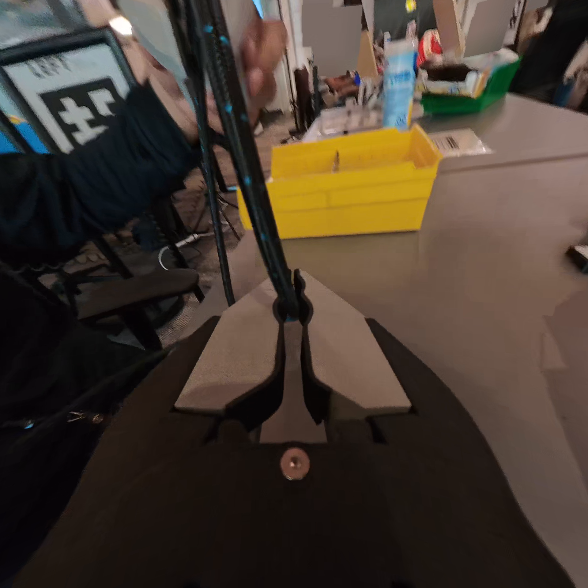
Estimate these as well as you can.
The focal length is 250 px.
- What's the length of the vector from the spot at pixel 500,358 to the grey table @ 496,222?
[1] 114 millimetres
[2] 245 millimetres
- 2
- Range to the spot at pixel 355,192?
[1] 745 millimetres
[2] 350 millimetres
[3] 164 millimetres
- 2
- Say whether the yellow bin @ 337,203 is located less than 160 millimetres from the camera that shot this.
[1] Yes
[2] No
- 2
- When you look at this picture and think about how far things are from the camera, which would you say is nearer, the cluttered green crate @ 471,95 or the spot at pixel 382,194?
[1] the cluttered green crate @ 471,95
[2] the spot at pixel 382,194
- 2
